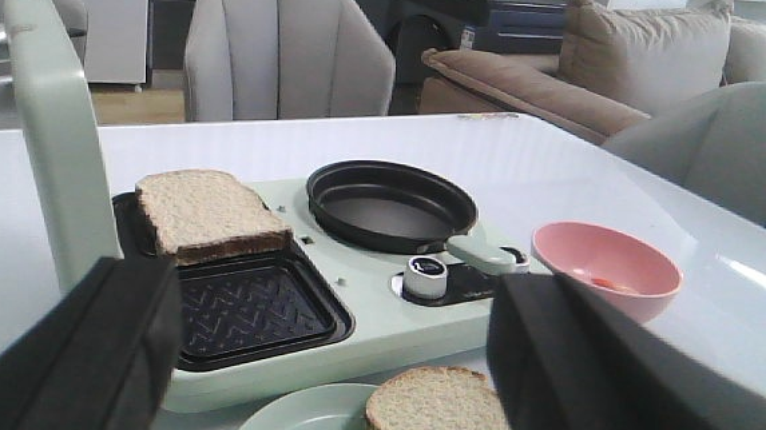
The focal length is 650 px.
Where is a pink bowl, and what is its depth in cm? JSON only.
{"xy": [606, 265], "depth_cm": 67.0}
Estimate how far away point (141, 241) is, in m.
0.529
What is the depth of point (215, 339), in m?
0.437
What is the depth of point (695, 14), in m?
2.344
